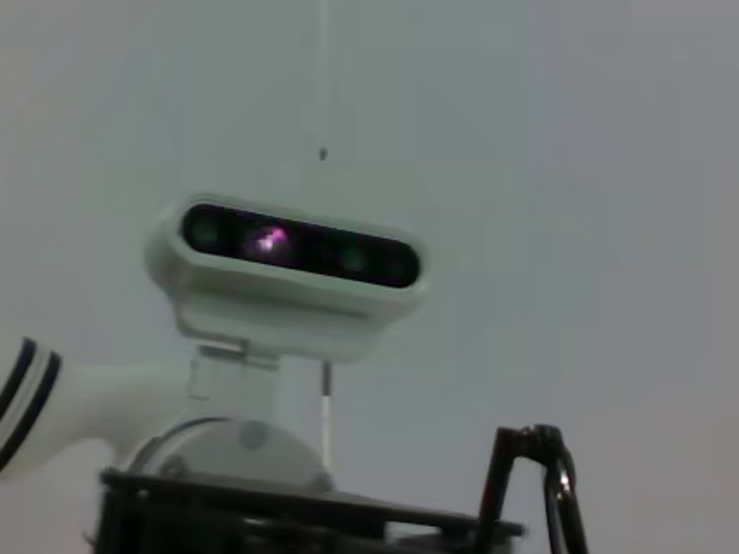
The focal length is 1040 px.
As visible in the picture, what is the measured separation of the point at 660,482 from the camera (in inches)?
30.92

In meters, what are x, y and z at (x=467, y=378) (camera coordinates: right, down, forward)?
(0.069, 0.073, 0.754)

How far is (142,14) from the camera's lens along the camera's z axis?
686mm

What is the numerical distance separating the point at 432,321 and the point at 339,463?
12.4 centimetres

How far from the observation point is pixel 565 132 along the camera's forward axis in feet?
2.400

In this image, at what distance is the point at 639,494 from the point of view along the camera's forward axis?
2.581 ft

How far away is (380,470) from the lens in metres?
0.762

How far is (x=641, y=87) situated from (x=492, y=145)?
0.366ft

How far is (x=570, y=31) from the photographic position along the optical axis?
0.724 metres

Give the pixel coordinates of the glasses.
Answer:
[558, 522]

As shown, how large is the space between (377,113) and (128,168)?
17.4 cm

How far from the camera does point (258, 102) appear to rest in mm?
705

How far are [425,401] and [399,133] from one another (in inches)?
7.56

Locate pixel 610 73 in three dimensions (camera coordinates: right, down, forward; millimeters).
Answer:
(166, -141, 732)

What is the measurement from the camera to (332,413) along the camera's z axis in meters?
0.751
